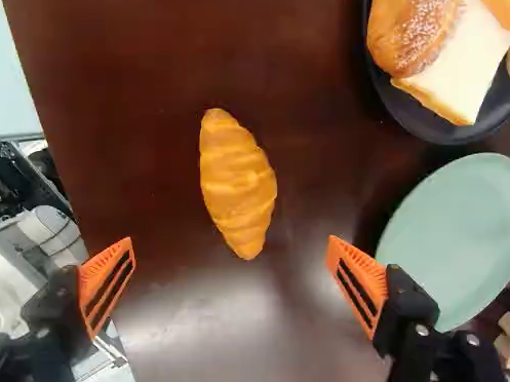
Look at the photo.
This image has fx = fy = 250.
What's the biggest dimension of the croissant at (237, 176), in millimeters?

About 130 mm

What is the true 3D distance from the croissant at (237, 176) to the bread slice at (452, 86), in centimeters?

About 24.1 cm

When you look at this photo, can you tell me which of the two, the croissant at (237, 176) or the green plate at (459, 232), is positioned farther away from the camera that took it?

The green plate

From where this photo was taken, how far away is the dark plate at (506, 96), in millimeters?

About 276 mm

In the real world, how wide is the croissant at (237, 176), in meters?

About 0.066 m

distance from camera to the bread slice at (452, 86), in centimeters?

About 24.4 cm

